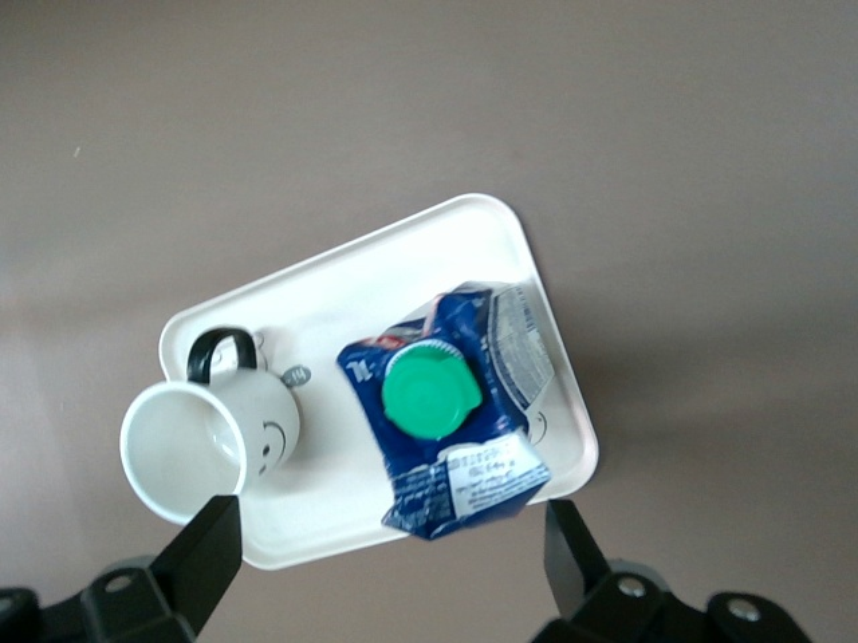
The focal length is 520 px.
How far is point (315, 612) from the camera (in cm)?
42.5
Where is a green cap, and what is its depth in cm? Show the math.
Location: (431, 389)
Endpoints: (395, 356), (461, 422)
Size in pixels = √((461 − 395)² + (422 − 356)²) = 93 px
Physical size ≈ 3.3 cm
Distance from the camera = focal length × physical size / size in pixels = 520 × 3.3 / 93 = 18.5 cm
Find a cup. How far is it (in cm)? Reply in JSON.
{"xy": [204, 436], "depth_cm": 40.3}
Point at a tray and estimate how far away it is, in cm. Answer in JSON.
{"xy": [319, 508], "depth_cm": 41.4}
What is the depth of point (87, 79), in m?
0.43
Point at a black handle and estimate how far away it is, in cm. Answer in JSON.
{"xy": [201, 354], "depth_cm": 34.2}
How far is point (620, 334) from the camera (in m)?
0.35
